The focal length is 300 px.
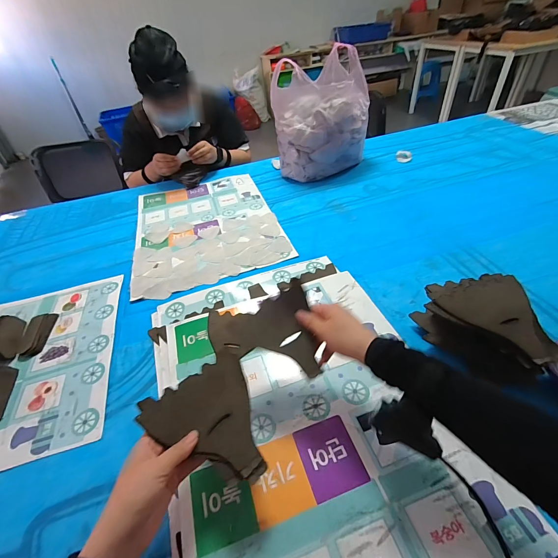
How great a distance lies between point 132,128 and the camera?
108.4cm

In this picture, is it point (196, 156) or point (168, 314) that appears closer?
point (168, 314)

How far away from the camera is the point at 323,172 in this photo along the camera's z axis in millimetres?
944

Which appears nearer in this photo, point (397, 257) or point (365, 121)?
point (397, 257)

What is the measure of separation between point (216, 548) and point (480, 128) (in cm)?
147.7

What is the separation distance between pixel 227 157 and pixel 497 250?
3.015ft

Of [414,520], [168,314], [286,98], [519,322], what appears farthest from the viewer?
[286,98]

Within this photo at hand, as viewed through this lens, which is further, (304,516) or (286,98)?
(286,98)

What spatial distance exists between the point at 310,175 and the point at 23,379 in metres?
0.859

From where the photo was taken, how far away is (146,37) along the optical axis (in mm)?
870

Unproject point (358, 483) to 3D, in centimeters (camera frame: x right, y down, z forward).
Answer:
(9.8, 25.1, 36.5)

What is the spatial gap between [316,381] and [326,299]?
0.173 m

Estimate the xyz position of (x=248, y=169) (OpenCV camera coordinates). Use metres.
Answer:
(-0.110, -0.401, 1.088)

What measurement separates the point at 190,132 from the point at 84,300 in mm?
797

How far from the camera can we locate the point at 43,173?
147.3cm

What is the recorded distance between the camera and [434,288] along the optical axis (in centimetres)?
48.6

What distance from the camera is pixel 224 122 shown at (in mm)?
1130

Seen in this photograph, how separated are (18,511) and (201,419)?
0.268 metres

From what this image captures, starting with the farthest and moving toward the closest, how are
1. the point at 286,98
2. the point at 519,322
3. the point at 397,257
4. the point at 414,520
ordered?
the point at 286,98 → the point at 397,257 → the point at 519,322 → the point at 414,520

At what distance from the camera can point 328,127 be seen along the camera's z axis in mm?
881

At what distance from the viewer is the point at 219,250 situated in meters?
0.744

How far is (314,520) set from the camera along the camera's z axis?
0.343 m

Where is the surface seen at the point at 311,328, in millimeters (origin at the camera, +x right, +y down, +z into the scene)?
(44, 67, 402)
